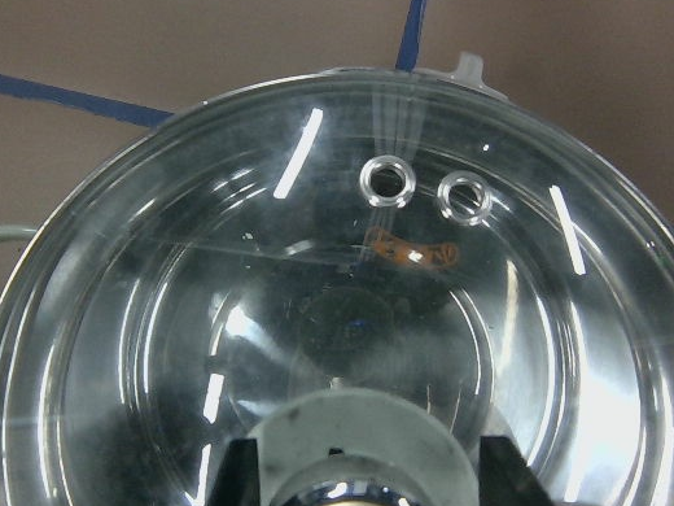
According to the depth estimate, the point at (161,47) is 32 cm from the camera.
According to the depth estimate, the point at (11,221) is 33 cm from the camera.
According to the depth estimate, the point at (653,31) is 31 cm from the camera.
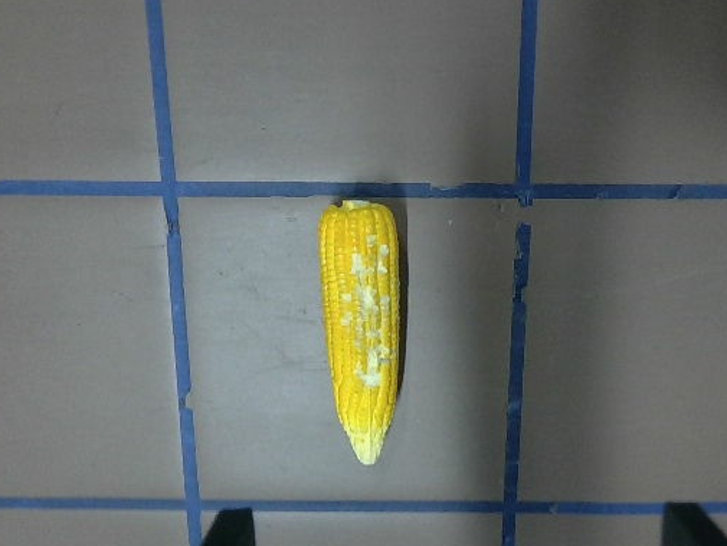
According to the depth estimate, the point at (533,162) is 44 cm from the camera.
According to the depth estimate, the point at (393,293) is 43 cm from the camera.
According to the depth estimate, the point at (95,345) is 48 cm from the camera.
